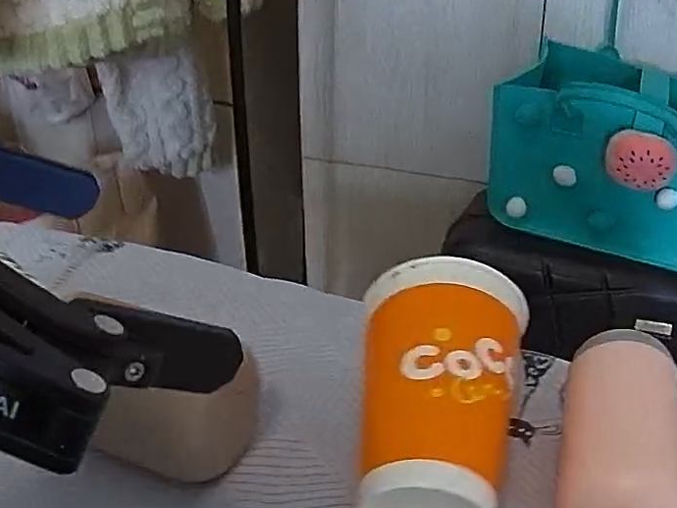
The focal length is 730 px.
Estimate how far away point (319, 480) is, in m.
0.36
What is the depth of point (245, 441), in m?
0.36
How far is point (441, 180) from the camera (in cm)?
106.5
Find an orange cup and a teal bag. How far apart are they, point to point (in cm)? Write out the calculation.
Orange cup: at (447, 319), depth ≈ 34.5 cm
Teal bag: at (611, 155), depth ≈ 75.0 cm
Gap across the image ≈ 29.3 cm
Depth gap = 75.0 - 34.5 = 40.5 cm
Distance = √(gap across the image² + depth gap²) = √(29.3² + 40.5²) = 50.0 cm
